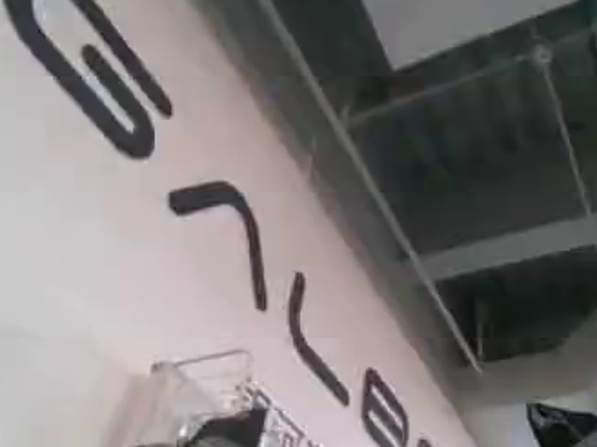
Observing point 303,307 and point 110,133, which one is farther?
point 303,307

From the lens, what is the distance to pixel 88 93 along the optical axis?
20.7 centimetres

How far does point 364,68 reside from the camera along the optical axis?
39.7 cm

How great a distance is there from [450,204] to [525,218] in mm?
63

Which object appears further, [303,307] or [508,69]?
[508,69]

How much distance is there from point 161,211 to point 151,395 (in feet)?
0.227

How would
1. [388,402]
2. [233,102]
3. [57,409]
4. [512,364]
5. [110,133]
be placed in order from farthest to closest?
1. [512,364]
2. [388,402]
3. [233,102]
4. [110,133]
5. [57,409]

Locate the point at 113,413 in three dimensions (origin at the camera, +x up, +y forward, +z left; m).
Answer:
(-0.060, 0.188, 0.058)

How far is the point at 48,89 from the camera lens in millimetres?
193

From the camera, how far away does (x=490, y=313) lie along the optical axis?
21.98 inches

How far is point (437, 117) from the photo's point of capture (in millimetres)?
457

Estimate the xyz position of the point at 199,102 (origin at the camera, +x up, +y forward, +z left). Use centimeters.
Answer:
(5.2, 26.3, 4.2)

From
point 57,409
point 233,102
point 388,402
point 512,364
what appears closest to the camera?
point 57,409

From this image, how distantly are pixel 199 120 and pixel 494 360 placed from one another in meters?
0.391

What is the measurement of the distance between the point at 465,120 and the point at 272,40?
0.193 metres

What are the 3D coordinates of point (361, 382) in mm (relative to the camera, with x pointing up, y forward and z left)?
(-97, 351, -39)

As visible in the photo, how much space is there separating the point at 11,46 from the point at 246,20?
0.148m

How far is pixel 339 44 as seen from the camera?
39.0cm

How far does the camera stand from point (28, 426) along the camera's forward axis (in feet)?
0.535

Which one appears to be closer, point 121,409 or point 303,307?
point 121,409

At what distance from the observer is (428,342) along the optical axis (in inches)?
18.61

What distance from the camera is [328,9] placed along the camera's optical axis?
382mm

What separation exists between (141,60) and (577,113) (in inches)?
13.53
